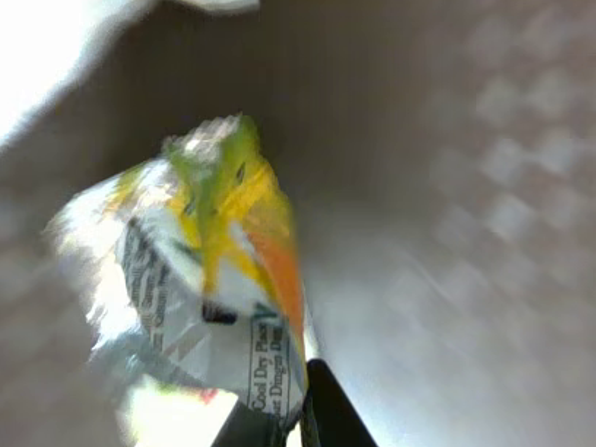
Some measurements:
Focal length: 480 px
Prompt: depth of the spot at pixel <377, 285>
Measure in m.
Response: Approximately 0.150 m

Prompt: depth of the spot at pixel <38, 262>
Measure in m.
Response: Approximately 0.141 m

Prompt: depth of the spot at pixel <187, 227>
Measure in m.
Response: Approximately 0.096 m

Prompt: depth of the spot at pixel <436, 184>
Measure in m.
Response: Approximately 0.148 m

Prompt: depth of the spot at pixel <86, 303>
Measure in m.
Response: Approximately 0.144 m

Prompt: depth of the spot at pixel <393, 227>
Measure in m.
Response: Approximately 0.149 m

